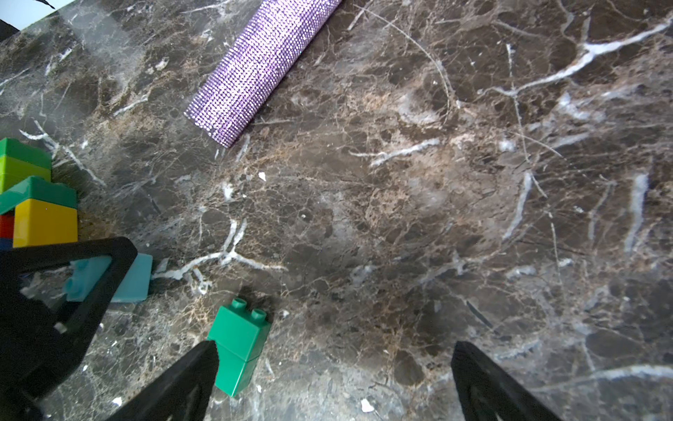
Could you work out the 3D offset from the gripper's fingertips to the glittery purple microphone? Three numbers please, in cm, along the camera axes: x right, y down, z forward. [-3.4, -18.1, 7.5]
